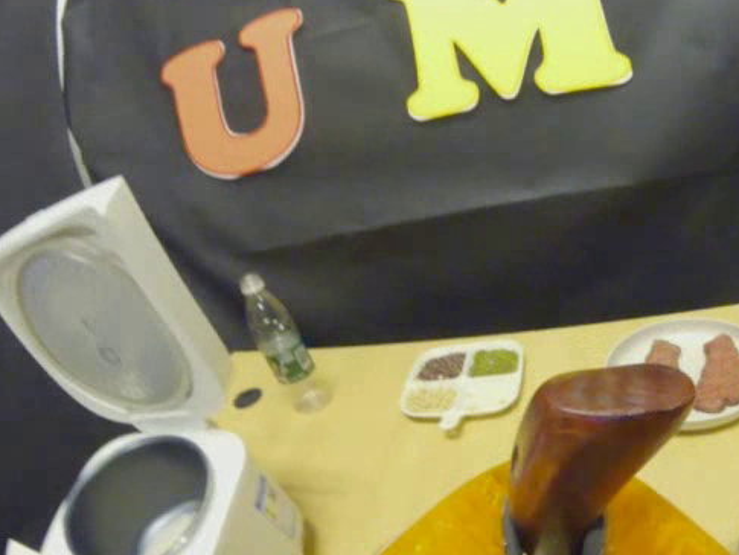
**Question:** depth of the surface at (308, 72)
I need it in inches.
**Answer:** 30.4 inches

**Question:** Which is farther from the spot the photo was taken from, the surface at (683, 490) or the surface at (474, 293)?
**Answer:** The surface at (474, 293)

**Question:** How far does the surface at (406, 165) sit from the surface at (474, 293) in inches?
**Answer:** 10.8 inches

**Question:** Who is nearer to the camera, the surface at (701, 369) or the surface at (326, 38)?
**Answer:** The surface at (701, 369)

